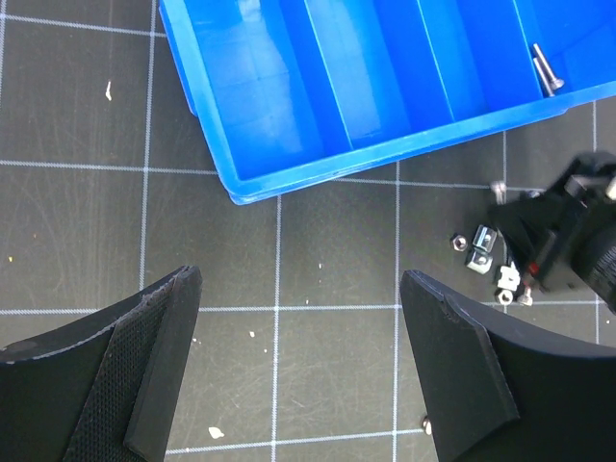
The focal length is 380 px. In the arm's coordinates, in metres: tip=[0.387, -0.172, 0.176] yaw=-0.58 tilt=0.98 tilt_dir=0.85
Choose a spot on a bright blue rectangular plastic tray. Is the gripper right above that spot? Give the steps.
Bright blue rectangular plastic tray: pixel (309, 91)
Spot straight below the gripper: (262, 273)
Gap right in the picture ≈ 0.036 m
Gap up in the picture ≈ 0.148 m
Picture right, in the arm's axes = (cos(yaw), sin(yaw)) = (cos(-0.58), sin(-0.58)) = (0.836, -0.548)
Picture up, in the arm's axes = (-sin(yaw), cos(yaw)) = (0.548, 0.836)
Move = gap right · picture right + gap up · picture up = 0.036 · (0.836, -0.548) + 0.148 · (0.548, 0.836) = (0.111, 0.104) m
Goal = tip + move = (0.387, -0.172) + (0.111, 0.104) = (0.498, -0.068) m
Distance to move = √(0.111² + 0.104²) = 0.152 m
Lined up (within 0.02 m)? 0.152 ≥ 0.02, so no
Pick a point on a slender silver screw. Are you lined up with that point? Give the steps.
Slender silver screw: pixel (554, 82)
Spot straight below the gripper: (262, 273)
Gap right in the picture ≈ 0.270 m
Gap up in the picture ≈ 0.177 m
Picture right, in the arm's axes = (cos(yaw), sin(yaw)) = (cos(-0.58), sin(-0.58)) = (0.836, -0.548)
Picture up, in the arm's axes = (-sin(yaw), cos(yaw)) = (0.548, 0.836)
Move = gap right · picture right + gap up · picture up = 0.270 · (0.836, -0.548) + 0.177 · (0.548, 0.836) = (0.323, 0.000) m
Goal = tip + move = (0.387, -0.172) + (0.323, 0.000) = (0.710, -0.172) m
Distance to move = √(0.323² + 0.000²) = 0.323 m
Lined up (within 0.02 m)? 0.323 ≥ 0.02, so no
